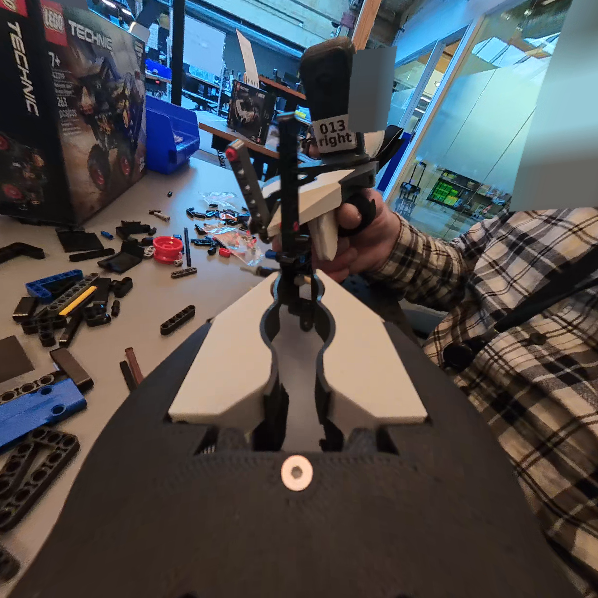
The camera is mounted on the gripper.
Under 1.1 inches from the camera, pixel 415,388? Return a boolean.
false

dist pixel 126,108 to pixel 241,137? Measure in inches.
56.2

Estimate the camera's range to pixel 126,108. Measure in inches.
13.7

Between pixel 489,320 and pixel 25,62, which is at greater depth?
pixel 489,320

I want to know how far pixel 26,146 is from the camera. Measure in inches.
9.0

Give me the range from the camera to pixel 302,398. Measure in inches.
8.3

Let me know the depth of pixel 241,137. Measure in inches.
61.5

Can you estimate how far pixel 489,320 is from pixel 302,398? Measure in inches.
9.2

